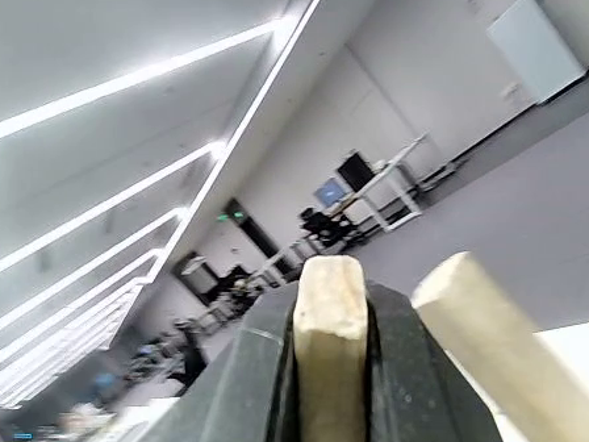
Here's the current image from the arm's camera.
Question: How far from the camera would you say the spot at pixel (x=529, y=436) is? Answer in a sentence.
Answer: In camera coordinates, the spot at pixel (x=529, y=436) has a depth of 0.143 metres.

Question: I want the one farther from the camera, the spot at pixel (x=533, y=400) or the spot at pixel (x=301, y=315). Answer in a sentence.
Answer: Of the spot at pixel (x=533, y=400) and the spot at pixel (x=301, y=315), the one with the larger depth is the spot at pixel (x=533, y=400).

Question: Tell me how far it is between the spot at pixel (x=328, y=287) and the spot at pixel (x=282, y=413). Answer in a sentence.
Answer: A string stretched from the spot at pixel (x=328, y=287) to the spot at pixel (x=282, y=413) would measure 0.028 metres.

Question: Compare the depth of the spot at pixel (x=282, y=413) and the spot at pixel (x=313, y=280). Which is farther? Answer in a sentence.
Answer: Of the pair the spot at pixel (x=282, y=413) and the spot at pixel (x=313, y=280), the one farther out is the spot at pixel (x=313, y=280).

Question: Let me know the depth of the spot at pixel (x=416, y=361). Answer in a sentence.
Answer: From where the picture was taken, the spot at pixel (x=416, y=361) is about 0.063 metres away.

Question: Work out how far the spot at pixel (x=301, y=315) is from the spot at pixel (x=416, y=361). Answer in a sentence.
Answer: Going straight from the spot at pixel (x=301, y=315) to the spot at pixel (x=416, y=361) covers 0.022 metres.

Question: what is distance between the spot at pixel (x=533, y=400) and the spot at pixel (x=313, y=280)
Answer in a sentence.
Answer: The distance of the spot at pixel (x=533, y=400) from the spot at pixel (x=313, y=280) is about 0.119 metres.

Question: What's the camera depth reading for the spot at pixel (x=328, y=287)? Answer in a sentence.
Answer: The spot at pixel (x=328, y=287) is at a depth of 0.079 metres.

